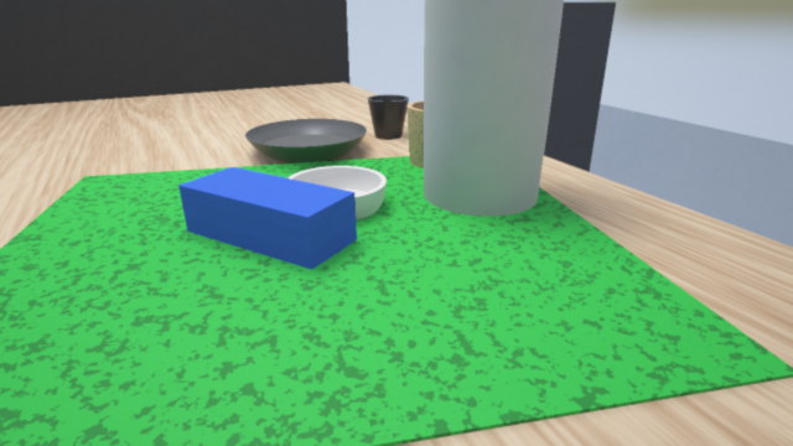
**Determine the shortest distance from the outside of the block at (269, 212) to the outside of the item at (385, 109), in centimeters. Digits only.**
25.6

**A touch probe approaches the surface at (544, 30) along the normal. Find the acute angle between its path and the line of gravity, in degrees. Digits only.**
90

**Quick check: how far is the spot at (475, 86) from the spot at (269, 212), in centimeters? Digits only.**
17.1

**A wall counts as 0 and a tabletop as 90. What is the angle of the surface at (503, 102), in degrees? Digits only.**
1

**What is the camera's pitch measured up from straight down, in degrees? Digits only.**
66

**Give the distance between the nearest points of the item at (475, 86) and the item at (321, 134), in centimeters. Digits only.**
11.3

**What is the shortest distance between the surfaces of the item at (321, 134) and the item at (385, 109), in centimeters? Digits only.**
2.6

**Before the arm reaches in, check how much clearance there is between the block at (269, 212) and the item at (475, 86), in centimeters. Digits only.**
8.7

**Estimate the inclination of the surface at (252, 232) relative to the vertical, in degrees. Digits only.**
0

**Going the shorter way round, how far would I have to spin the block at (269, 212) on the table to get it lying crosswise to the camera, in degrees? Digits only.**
30

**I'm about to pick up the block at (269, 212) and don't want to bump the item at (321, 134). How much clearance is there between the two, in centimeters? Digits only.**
11.6

